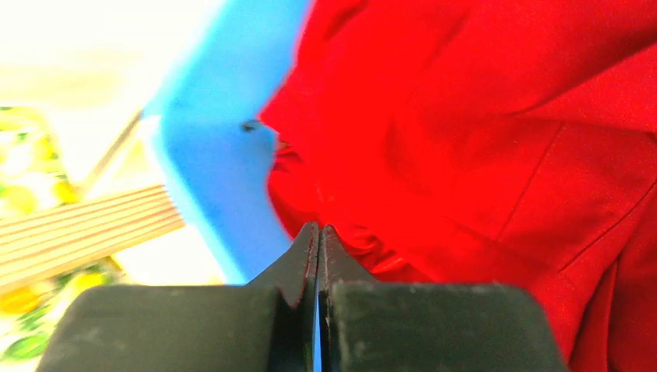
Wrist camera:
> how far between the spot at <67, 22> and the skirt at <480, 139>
about 39.5 centimeters
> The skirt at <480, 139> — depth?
about 18.5 centimeters
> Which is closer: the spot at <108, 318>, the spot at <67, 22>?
the spot at <108, 318>
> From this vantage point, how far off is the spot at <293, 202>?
about 29.7 centimeters
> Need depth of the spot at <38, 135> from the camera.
about 28.5 centimeters
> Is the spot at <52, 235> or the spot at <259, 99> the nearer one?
the spot at <52, 235>
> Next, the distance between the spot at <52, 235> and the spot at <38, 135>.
about 10.6 centimeters
